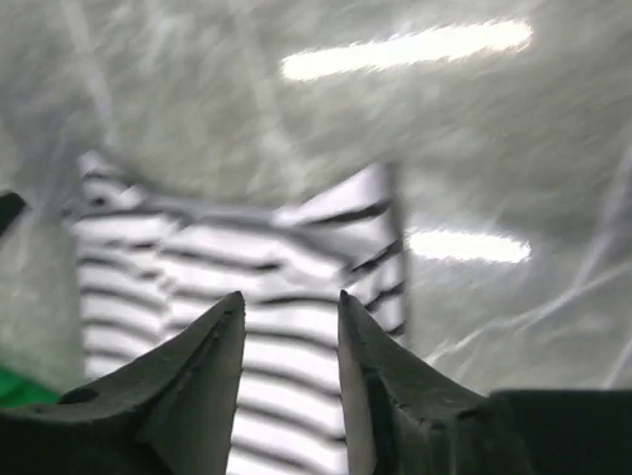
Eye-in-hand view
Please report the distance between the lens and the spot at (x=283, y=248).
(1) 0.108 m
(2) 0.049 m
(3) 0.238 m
3
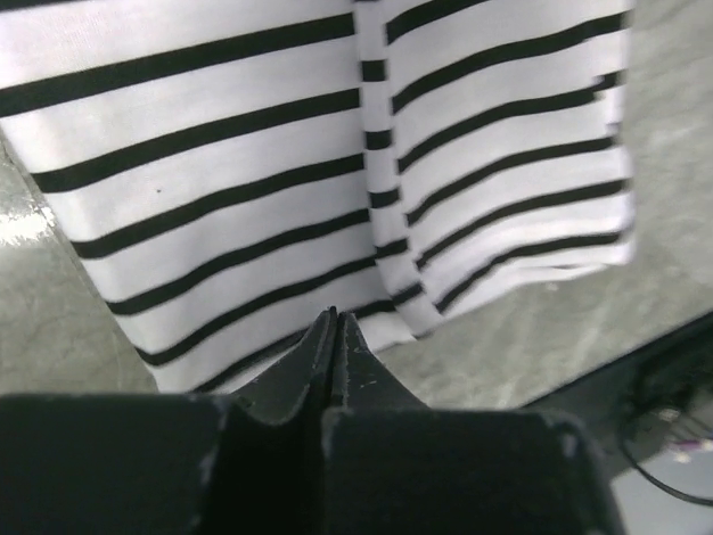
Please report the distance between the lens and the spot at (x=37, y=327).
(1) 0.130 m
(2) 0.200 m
1
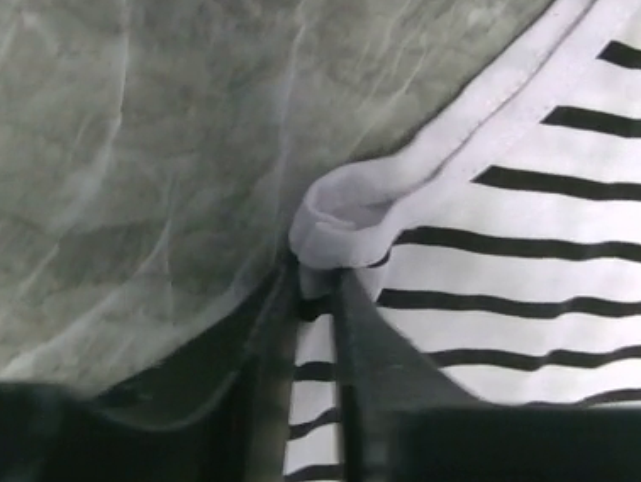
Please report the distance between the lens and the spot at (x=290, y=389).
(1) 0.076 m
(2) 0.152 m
2
